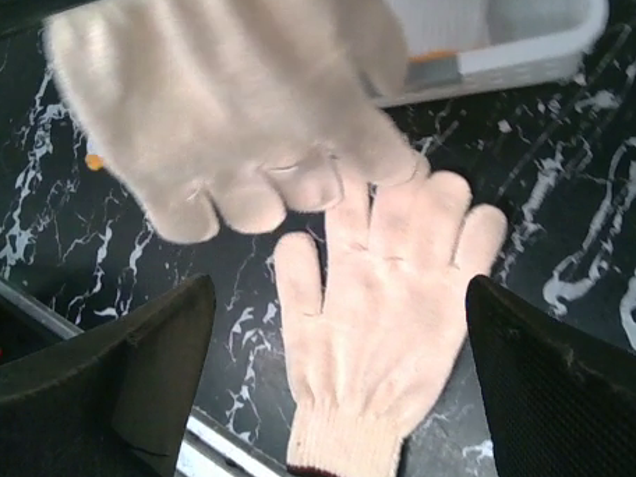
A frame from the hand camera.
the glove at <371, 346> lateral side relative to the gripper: Right.
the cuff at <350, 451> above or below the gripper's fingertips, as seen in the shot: Below.
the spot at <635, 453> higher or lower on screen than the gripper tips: Lower.
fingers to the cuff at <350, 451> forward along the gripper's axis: 1.0 in.
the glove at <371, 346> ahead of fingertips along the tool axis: 3.1 in.
